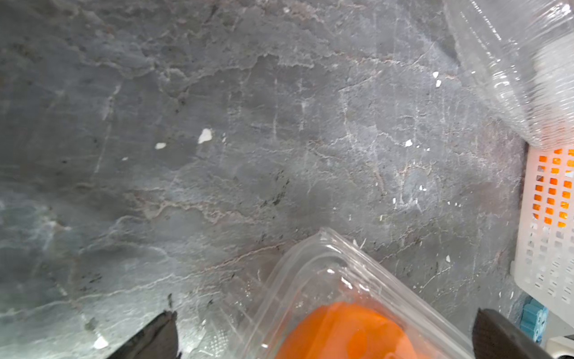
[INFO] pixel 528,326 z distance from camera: 399 mm
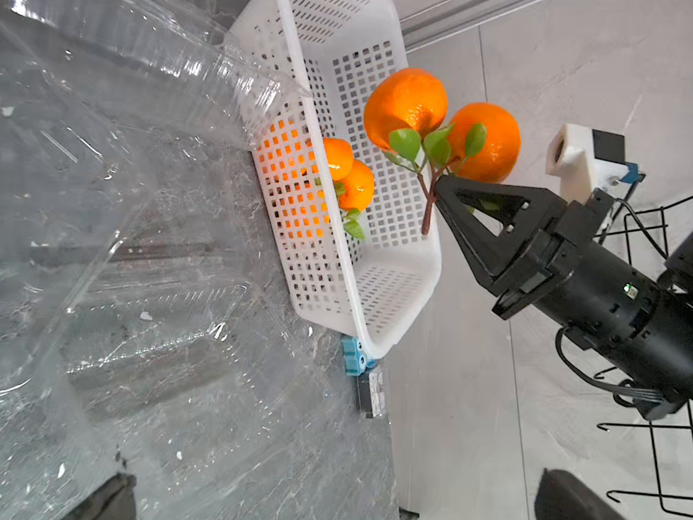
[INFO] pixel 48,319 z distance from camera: 247 mm
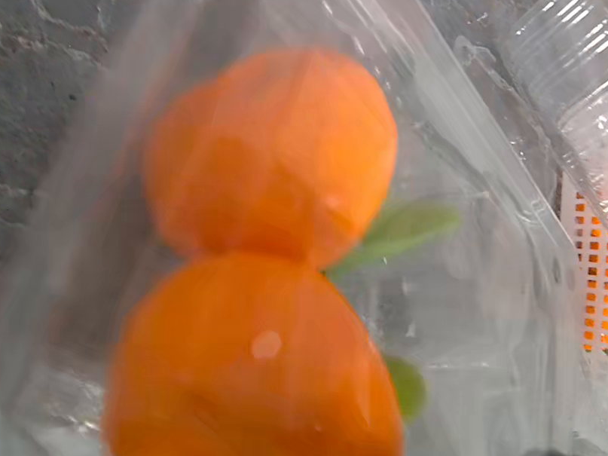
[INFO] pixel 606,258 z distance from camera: 440 mm
